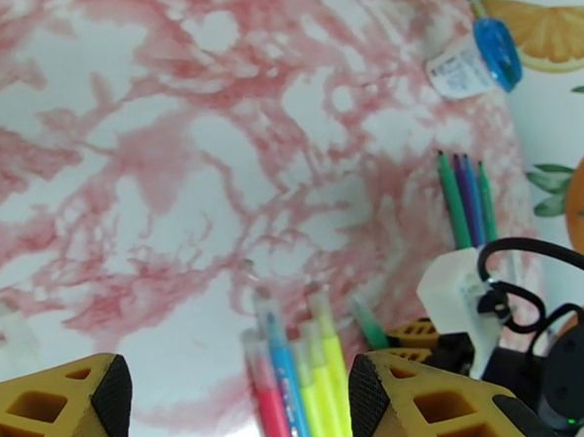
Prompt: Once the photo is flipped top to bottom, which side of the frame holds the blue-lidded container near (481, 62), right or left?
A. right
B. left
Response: A.

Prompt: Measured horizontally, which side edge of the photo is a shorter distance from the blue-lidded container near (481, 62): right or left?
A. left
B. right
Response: B.

